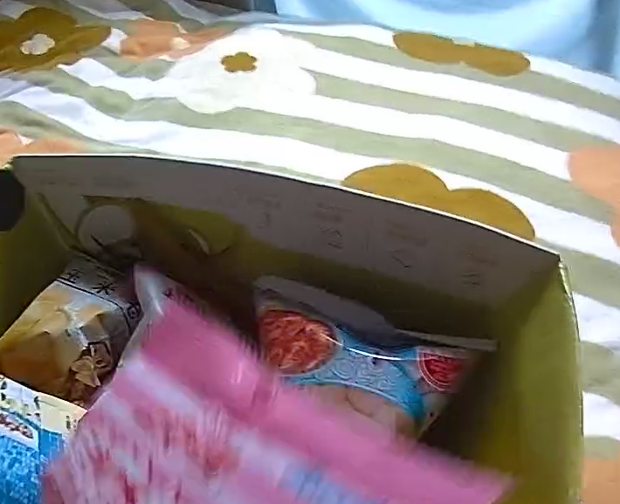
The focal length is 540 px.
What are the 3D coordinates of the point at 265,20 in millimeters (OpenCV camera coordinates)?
(-66, -469, 1010)

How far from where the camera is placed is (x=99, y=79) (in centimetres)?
84.0

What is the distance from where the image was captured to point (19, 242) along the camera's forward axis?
10.32 inches

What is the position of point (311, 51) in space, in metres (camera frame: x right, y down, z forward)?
(0.015, -0.339, 0.867)

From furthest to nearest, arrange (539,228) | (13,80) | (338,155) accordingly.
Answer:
(13,80)
(338,155)
(539,228)

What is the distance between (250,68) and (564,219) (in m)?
0.523

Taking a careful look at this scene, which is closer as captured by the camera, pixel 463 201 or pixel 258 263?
pixel 258 263

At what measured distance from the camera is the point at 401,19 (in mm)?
1149

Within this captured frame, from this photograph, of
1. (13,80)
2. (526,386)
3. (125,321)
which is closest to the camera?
(526,386)

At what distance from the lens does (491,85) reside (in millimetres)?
790

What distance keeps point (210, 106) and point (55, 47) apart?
0.391m

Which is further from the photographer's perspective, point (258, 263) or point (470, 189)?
point (470, 189)

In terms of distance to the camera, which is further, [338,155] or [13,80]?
[13,80]

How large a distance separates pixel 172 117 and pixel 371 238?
62.5 cm

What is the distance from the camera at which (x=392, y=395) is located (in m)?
0.186

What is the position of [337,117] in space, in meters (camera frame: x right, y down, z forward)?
(0.044, -0.190, 0.741)

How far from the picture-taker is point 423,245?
0.211m

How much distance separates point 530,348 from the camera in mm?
186

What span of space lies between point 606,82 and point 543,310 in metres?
0.824

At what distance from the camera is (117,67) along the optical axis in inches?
34.55

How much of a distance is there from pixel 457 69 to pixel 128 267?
0.712m

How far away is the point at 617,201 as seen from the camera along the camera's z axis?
621 millimetres

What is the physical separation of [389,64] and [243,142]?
30.3cm
